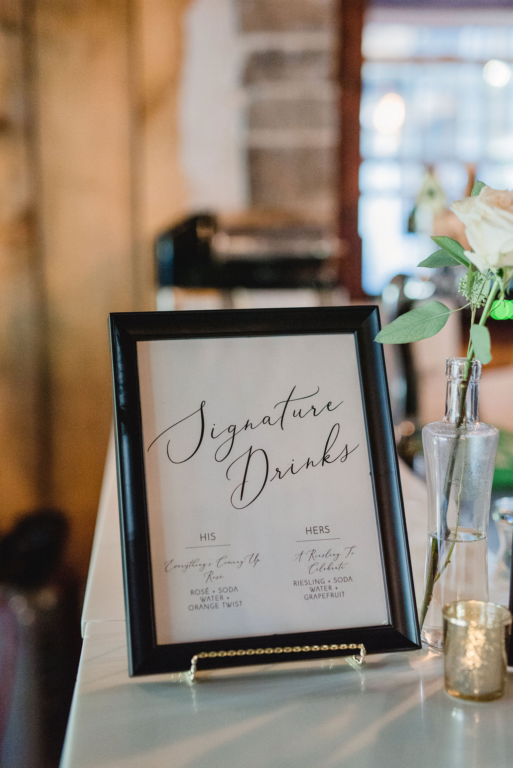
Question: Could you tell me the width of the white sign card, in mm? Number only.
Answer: 186

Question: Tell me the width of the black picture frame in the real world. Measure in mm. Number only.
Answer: 229

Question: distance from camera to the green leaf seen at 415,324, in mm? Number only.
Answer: 720

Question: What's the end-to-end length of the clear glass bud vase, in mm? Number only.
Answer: 239

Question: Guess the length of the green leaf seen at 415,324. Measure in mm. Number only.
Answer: 66

